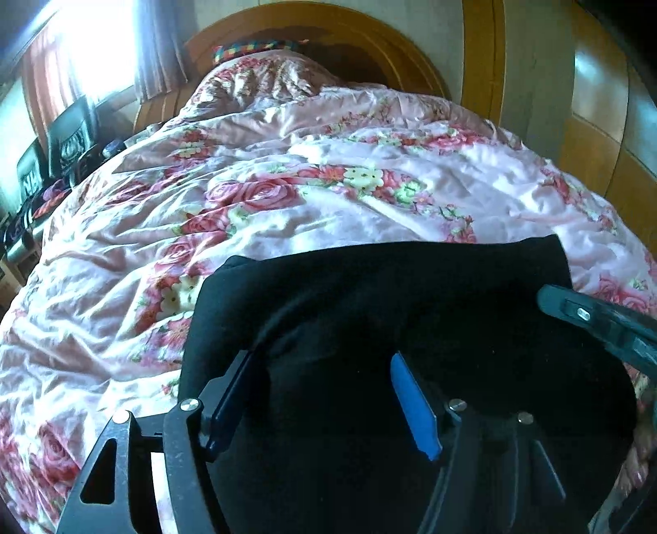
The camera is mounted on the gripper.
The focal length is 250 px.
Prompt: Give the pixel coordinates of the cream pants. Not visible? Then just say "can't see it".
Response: can't see it

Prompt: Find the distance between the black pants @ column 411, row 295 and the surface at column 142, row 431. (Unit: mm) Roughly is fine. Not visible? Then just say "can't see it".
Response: ~143 mm

